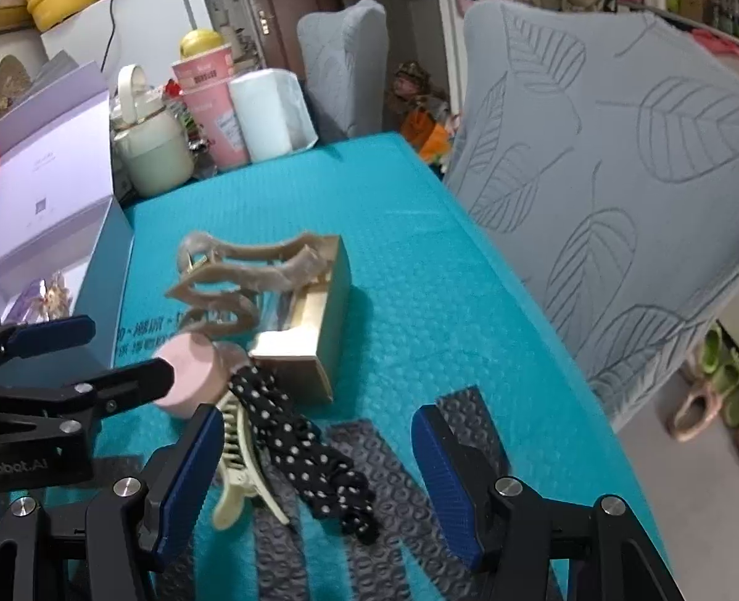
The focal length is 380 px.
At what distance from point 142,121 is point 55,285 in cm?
24.9

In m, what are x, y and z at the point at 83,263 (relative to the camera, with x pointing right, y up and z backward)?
(-0.334, 0.047, -0.355)

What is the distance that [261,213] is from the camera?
365 millimetres

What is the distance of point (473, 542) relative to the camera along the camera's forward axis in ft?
0.214

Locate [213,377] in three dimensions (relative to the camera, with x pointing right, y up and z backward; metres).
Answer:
(-0.081, -0.041, -0.185)

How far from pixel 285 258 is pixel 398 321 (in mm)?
81

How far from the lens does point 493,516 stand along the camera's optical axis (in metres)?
0.071

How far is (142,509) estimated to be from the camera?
0.207 ft

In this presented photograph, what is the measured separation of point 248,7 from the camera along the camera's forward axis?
2.619m

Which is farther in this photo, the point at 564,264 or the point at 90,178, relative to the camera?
the point at 90,178

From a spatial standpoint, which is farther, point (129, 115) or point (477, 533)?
point (129, 115)

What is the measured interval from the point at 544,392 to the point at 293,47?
3989 mm

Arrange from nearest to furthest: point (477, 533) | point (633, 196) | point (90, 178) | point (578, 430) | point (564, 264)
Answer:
1. point (477, 533)
2. point (578, 430)
3. point (633, 196)
4. point (564, 264)
5. point (90, 178)

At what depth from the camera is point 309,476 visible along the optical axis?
15.5 centimetres

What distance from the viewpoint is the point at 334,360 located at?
20.6 centimetres

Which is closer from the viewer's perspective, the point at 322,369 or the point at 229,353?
the point at 322,369

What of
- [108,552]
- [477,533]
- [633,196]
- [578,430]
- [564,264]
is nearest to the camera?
[108,552]

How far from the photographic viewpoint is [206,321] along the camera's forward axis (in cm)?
21.6

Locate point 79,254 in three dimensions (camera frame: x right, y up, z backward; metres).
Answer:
(-0.346, 0.059, -0.359)

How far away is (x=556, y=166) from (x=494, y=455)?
26.4cm

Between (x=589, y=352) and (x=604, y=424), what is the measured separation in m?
0.101

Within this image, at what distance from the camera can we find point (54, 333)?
0.160m

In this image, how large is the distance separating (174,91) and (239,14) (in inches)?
112.75
